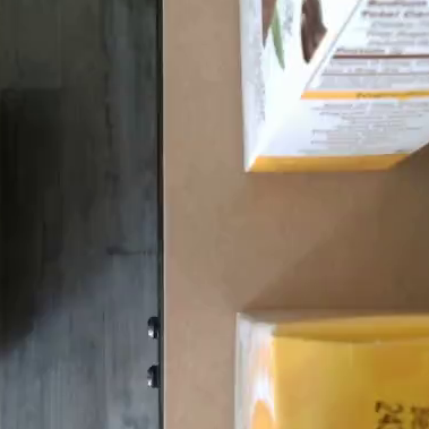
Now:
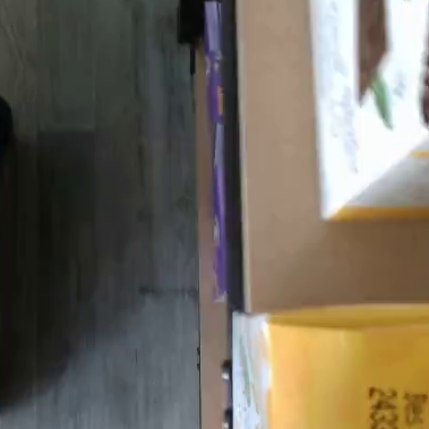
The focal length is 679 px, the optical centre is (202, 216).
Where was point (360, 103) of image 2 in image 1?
[264, 43]
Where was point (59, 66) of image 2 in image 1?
[22, 20]
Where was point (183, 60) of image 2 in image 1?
[151, 16]
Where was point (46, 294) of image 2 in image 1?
[11, 255]
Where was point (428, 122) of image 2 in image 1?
[308, 58]
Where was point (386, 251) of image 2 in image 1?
[310, 204]
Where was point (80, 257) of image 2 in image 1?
[46, 217]
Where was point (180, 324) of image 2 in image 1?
[147, 284]
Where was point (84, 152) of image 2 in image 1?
[49, 110]
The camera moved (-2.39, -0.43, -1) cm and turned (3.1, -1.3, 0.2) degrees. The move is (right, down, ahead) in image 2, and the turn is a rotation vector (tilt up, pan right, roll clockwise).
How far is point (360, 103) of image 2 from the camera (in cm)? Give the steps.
Match in image 1: (264, 43)
Lens distortion: small
With the camera's turn undone = (264, 43) rotated by (-3.1, 1.3, -0.2) degrees = (278, 81)
Parallax in x = 278 − 360 = -82 px
Pixels from centre = 278 − 202 = 76 px
Depth = (focal length × move right − pixels from centre × move ahead) / parallax = (679 × (-2.39) − 76 × (-1)) / (-82) = (-1622.81 − (-76)) / (-82) = -1546.81 / (-82) = 18.9 cm
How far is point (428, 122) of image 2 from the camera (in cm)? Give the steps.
Match in image 1: (308, 58)
Lens distortion: small
With the camera's turn undone = (308, 58) rotated by (-3.1, 1.3, -0.2) degrees = (322, 95)
Parallax in x = 322 − 428 = -106 px
Pixels from centre = 322 − 202 = 120 px
Depth = (focal length × move right − pixels from centre × move ahead) / parallax = (679 × (-2.39) − 120 × (-1)) / (-106) = (-1622.81 − (-120)) / (-106) = -1502.81 / (-106) = 14.2 cm
